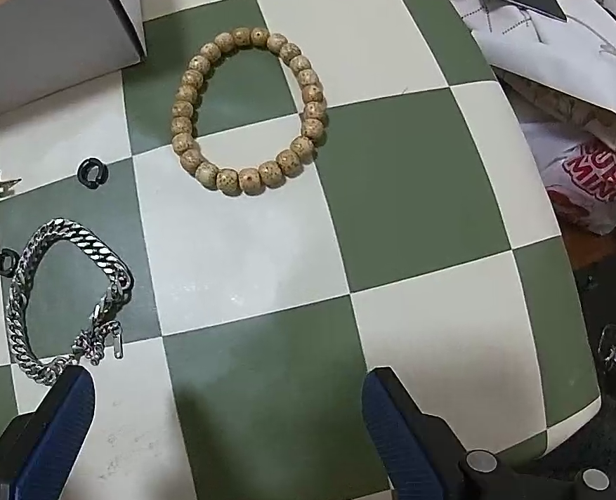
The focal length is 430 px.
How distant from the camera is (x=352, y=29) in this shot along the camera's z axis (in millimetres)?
194

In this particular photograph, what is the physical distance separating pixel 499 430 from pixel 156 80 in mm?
218

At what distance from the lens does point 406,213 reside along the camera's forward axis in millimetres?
175

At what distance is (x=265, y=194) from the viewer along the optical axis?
6.88 inches

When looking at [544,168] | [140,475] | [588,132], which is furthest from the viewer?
[544,168]

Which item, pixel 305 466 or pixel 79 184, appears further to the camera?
pixel 79 184

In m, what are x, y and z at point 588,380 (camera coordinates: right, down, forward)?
(0.133, 0.058, 0.164)

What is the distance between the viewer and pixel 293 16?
0.639 ft

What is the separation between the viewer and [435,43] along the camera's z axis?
195 millimetres

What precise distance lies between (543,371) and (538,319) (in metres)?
0.023

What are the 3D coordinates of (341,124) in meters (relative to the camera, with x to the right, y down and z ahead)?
(0.015, -0.054, 0.182)

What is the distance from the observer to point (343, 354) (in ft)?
0.534

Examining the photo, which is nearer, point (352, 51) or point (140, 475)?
point (140, 475)

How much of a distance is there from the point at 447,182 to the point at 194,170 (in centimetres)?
10.7

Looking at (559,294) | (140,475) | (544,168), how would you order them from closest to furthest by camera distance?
(140,475) → (559,294) → (544,168)

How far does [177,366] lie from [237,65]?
0.446ft

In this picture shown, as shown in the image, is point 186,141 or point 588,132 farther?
point 588,132

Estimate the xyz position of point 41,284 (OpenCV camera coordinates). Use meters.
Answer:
(-0.115, 0.015, 0.163)

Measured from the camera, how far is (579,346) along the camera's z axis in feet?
0.547

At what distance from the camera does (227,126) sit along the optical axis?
0.592ft

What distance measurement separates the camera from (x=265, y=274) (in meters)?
0.168

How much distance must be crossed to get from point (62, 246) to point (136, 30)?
105 millimetres

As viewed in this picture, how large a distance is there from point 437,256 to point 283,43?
11.6cm
